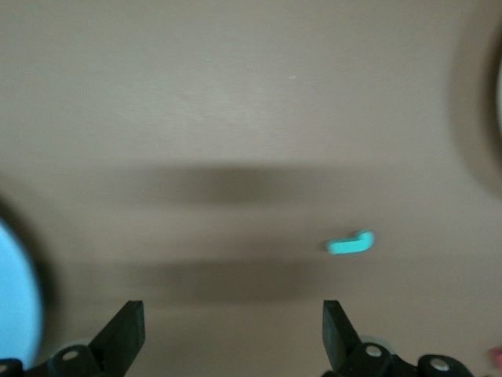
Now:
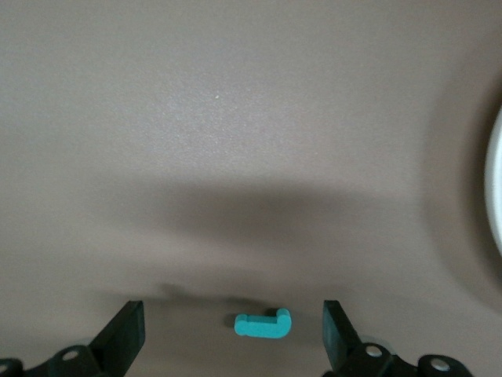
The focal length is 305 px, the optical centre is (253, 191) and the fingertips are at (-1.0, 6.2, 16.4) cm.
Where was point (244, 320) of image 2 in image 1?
[335, 243]
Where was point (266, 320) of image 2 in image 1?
[351, 240]
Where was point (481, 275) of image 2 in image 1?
out of view
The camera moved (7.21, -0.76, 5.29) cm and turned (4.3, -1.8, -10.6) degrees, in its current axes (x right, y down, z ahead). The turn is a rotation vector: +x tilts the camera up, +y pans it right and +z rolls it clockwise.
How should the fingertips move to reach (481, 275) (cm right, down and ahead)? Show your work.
Match in image 1: out of view, so can't triangulate
Estimated depth: about 18.5 cm
Right of the camera: about 14.0 cm
Down from the camera: about 5.1 cm
Offset = (right, down, depth) - fingertips = (14.0, 5.1, 18.5) - (-1.0, 6.2, 16.4) = (15.0, -1.1, 2.1) cm
Between the fingers? no
